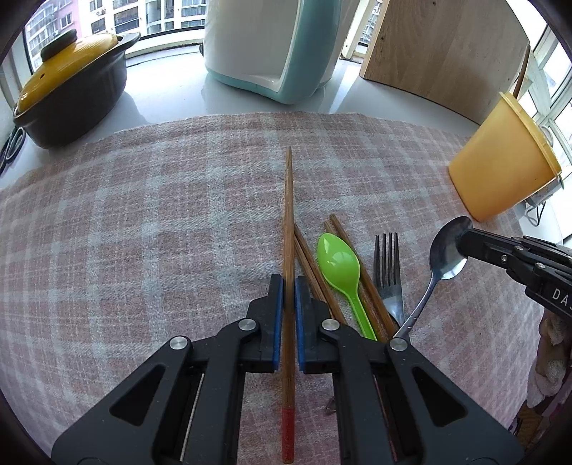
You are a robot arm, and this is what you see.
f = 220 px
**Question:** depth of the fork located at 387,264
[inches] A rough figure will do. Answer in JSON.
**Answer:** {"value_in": 6}

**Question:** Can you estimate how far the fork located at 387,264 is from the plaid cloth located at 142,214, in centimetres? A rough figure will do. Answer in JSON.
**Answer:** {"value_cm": 18}

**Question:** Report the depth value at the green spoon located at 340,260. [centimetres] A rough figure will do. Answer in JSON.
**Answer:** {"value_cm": 13}

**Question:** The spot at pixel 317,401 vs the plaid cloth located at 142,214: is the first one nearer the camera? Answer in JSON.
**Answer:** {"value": true}

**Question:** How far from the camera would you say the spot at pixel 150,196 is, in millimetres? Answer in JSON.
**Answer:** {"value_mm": 135}

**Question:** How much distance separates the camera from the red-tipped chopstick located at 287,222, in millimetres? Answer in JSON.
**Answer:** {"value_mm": 141}

